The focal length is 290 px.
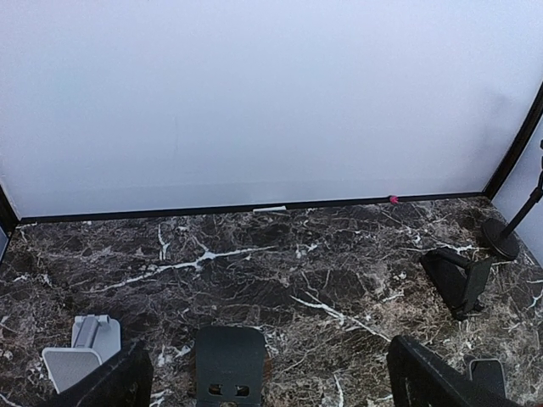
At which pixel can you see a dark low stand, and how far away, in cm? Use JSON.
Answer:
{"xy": [229, 362], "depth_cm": 25.8}

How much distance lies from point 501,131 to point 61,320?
96.0 centimetres

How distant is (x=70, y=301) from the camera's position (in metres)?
0.32

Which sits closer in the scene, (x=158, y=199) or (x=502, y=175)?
(x=158, y=199)

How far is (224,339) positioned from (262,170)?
29.5cm

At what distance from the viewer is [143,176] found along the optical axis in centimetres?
44.0

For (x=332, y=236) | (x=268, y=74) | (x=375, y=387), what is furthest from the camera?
(x=332, y=236)

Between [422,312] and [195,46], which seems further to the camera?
[422,312]

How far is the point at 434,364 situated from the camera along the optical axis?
0.07 m

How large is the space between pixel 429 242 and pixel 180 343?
18.23 inches

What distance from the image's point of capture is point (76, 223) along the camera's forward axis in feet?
1.37

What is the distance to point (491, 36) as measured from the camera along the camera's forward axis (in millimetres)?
367

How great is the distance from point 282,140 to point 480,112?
0.46m

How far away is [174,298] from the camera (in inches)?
14.04

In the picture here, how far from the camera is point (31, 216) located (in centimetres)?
43.0

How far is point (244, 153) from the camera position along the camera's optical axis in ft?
1.49

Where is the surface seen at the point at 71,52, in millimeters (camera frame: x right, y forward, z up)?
(-248, 282, 196)

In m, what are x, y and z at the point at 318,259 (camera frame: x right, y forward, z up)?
(0.083, 0.437, -0.085)
